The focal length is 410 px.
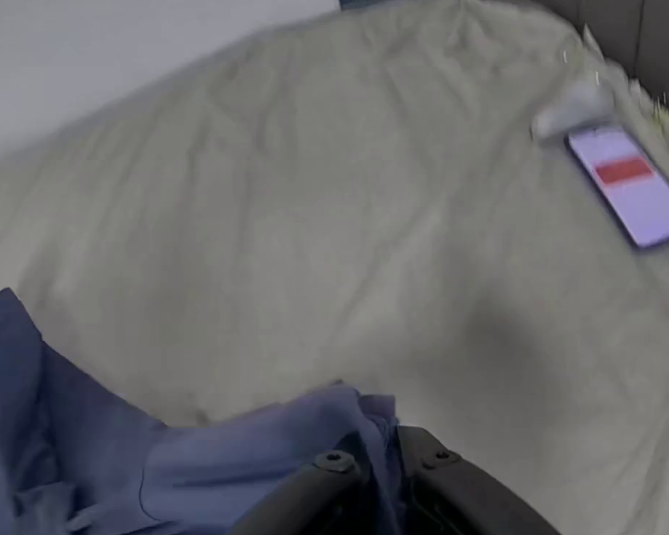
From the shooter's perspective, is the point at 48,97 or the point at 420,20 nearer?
the point at 420,20

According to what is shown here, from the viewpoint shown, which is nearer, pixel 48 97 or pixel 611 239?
pixel 611 239

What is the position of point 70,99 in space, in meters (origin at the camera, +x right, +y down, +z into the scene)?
(-0.802, -0.482, 1.021)

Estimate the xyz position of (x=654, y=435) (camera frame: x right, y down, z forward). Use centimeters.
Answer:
(21.6, 12.1, 21.3)

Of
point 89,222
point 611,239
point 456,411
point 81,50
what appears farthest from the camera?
point 81,50

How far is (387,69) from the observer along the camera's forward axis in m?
0.598

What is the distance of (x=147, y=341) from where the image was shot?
1.306 ft

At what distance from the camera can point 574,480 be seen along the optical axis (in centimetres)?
22.0

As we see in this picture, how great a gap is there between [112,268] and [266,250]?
22.2cm

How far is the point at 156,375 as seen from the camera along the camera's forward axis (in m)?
0.370

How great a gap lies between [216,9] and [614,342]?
3.650 ft

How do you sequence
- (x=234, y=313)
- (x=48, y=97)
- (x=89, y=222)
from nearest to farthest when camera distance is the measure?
(x=234, y=313) → (x=89, y=222) → (x=48, y=97)

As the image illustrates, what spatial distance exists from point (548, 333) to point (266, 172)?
0.374 metres

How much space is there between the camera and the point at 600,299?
0.286 m

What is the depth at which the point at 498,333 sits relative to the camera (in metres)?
0.301

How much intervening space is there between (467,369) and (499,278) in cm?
8.6

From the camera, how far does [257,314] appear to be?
0.379 meters

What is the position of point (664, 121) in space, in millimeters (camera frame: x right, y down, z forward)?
(357, -161, 336)

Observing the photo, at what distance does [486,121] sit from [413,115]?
95mm

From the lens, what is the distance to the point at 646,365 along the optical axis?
0.796 ft

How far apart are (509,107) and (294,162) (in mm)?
277

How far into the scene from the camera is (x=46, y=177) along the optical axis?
2.543 feet
